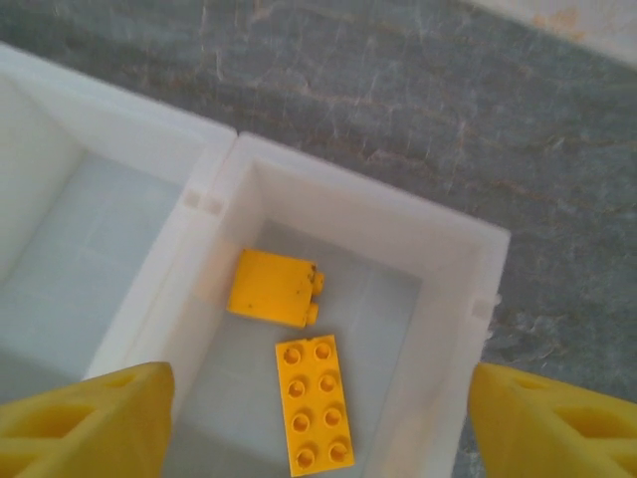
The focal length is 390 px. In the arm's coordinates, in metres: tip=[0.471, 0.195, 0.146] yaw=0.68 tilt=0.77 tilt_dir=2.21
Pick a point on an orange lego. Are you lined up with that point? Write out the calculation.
Orange lego: pixel (313, 397)
Where the gripper would land if lowered straight down: (315, 373)
Error right in the image ≈ -0.002 m
Error up in the image ≈ -0.012 m
Image right, in the arm's axes = (cos(yaw), sin(yaw)) = (cos(0.68), sin(0.68)) = (0.778, 0.629)
Image up, in the arm's axes = (-sin(yaw), cos(yaw)) = (-0.629, 0.778)
Move = error right × image right + error up × image up = -0.002 × (0.778, 0.629) + (-0.012) × (-0.629, 0.778) = (0.006, -0.011) m
Goal = tip + move = (0.471, 0.195) + (0.006, -0.011) = (0.477, 0.184) m
Distance to move = √(0.006² + (-0.011)²) = 0.013 m
Lined up (within 0.02 m)? 0.013 < 0.02, so yes
